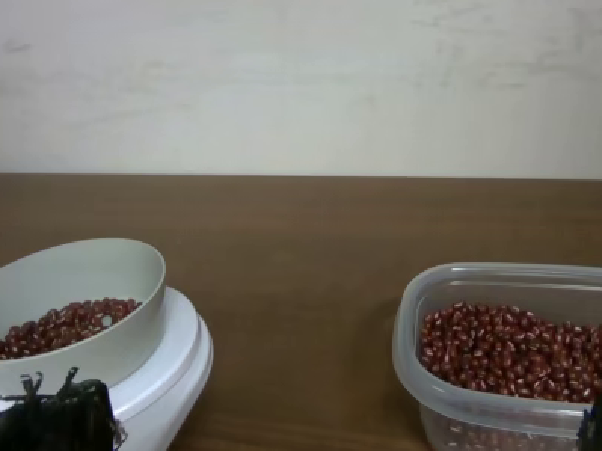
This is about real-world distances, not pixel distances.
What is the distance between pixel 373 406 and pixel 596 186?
418 mm

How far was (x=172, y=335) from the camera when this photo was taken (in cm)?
33.0

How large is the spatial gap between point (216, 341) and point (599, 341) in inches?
10.42

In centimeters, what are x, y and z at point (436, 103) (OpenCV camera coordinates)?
(16.1, -14.4, 56.4)

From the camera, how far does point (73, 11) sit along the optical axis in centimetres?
62.4

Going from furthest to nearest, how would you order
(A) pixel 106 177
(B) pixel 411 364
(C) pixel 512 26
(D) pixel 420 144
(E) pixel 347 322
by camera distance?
(A) pixel 106 177
(D) pixel 420 144
(C) pixel 512 26
(E) pixel 347 322
(B) pixel 411 364

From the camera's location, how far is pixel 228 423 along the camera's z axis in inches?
12.21

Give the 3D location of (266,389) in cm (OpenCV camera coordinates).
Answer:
(-2.2, 11.0, 33.0)

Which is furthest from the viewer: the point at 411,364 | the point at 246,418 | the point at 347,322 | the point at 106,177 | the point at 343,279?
the point at 106,177

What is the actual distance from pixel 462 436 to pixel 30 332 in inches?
10.62

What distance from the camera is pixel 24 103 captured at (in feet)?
2.308

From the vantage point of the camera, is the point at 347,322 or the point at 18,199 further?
the point at 18,199

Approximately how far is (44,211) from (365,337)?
17.92 inches

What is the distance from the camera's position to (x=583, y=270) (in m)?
0.281

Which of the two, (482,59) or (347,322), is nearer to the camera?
(347,322)

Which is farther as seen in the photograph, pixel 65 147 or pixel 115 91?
pixel 65 147

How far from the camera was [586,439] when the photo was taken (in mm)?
86

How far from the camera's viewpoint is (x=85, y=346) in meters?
0.268

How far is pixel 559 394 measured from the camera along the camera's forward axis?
9.32 inches

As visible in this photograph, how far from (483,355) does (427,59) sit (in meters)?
0.383

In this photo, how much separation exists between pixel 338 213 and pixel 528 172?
0.798 feet

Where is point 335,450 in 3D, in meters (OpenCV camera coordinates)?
(0.021, 0.130, 0.282)

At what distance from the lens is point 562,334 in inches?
10.94
